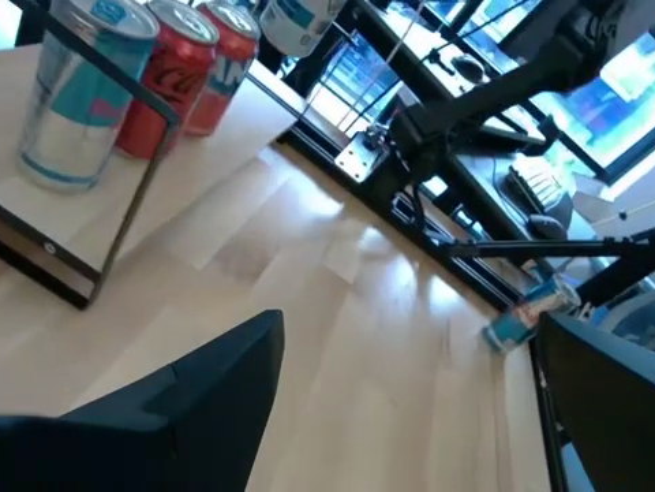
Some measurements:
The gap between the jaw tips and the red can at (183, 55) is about thirty-one centimetres.
